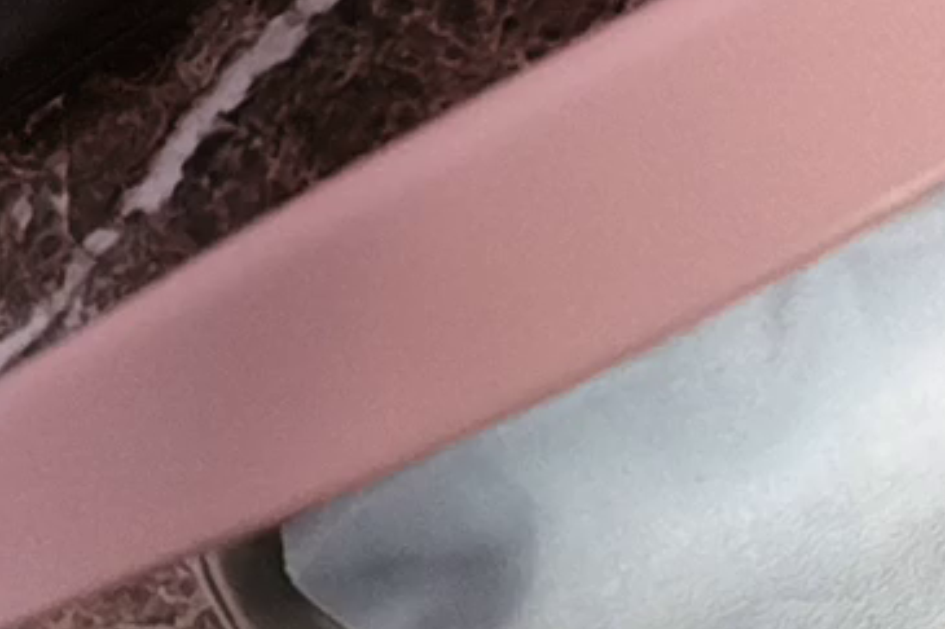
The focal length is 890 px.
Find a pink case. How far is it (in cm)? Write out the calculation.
Pixel: (785, 99)
Edge pixels: (513, 81), (654, 340)
Apparent span = sqrt((654 - 513)^2 + (340 - 81)^2) = 295 px
True span ≈ 1.4 cm
Depth = focal length * true span / apparent span = 890 * 1.4 / 295 = 4.2 cm
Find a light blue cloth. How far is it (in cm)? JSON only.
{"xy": [796, 493], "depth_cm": 11.5}
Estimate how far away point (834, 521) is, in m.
0.114
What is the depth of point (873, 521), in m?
0.113
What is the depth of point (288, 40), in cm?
12.5
